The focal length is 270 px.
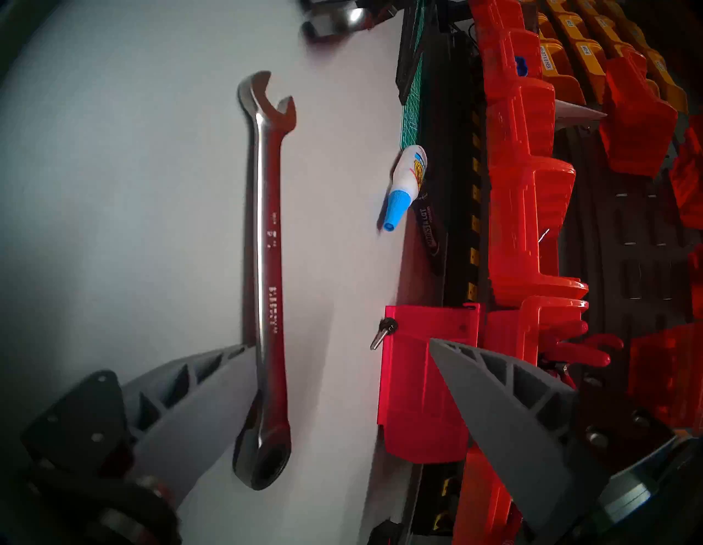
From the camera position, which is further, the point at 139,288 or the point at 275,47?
the point at 275,47

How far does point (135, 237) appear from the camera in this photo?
71 millimetres

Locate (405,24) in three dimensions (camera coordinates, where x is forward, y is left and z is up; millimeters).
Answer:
(276, -71, 297)

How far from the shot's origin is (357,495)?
0.197 m

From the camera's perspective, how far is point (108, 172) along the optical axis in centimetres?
6.3

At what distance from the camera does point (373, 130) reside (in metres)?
0.206

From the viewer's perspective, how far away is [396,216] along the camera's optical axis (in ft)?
0.699

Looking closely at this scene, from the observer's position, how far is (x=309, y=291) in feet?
0.466

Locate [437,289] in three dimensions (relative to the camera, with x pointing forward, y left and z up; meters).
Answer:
(0.410, -0.141, -0.030)

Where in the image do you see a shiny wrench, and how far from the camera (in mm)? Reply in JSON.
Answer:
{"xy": [266, 266], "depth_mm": 107}

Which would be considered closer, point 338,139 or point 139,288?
point 139,288

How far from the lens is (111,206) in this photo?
0.065m

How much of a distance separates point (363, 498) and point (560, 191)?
320 millimetres

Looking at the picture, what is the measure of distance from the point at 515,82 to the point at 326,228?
0.833 ft

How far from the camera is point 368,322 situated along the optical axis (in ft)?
0.675

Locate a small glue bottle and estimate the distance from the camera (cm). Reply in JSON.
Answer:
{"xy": [407, 183], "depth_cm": 22.6}

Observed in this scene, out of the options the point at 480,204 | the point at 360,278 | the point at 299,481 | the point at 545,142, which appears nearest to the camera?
the point at 299,481

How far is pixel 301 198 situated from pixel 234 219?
44 millimetres

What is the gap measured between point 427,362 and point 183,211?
199 mm
